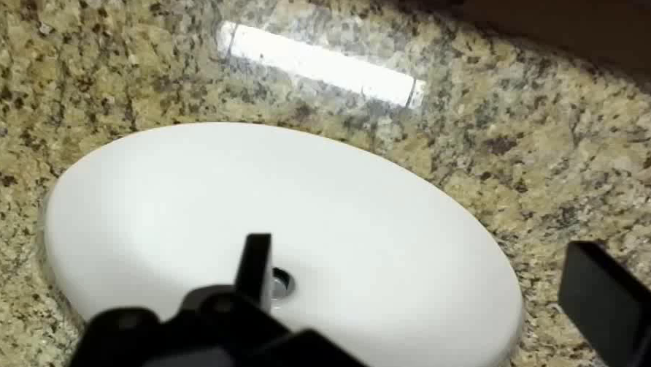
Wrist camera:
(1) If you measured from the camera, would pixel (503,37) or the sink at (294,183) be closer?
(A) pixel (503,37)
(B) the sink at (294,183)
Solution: (A)
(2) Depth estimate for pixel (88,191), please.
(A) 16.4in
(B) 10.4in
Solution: (A)
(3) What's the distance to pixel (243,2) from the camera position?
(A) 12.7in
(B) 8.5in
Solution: (A)
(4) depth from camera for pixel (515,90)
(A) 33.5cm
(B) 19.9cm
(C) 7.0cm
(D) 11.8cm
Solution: (A)
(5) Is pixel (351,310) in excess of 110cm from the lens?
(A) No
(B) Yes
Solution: (A)
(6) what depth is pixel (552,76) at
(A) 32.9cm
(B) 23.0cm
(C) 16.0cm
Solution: (A)
